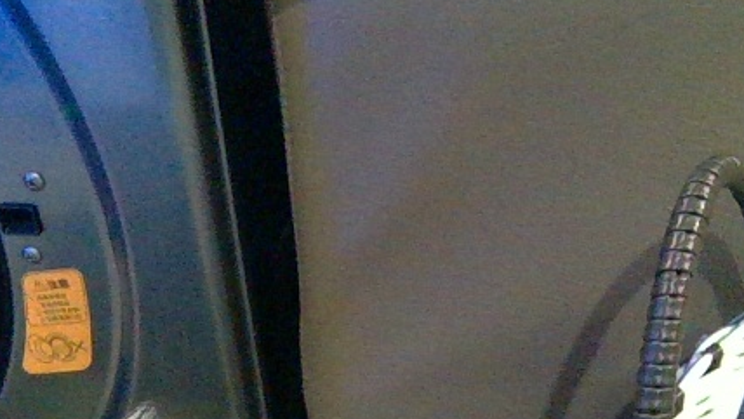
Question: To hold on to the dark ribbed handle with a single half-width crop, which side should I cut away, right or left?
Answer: left

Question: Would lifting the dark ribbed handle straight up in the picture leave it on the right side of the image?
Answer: yes

